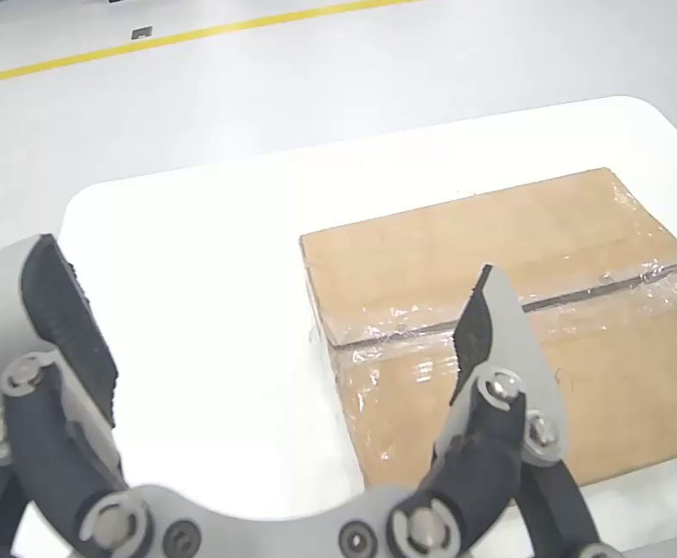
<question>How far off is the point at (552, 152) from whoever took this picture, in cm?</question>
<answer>58.6 centimetres</answer>
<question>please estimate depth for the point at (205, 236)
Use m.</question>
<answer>0.511 metres</answer>
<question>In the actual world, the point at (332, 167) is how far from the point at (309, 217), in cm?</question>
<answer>8.8 centimetres</answer>
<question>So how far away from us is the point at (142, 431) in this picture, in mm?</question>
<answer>403 millimetres</answer>
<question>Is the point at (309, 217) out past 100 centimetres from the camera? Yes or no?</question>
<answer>no</answer>
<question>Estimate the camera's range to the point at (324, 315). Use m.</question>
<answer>0.294 metres</answer>
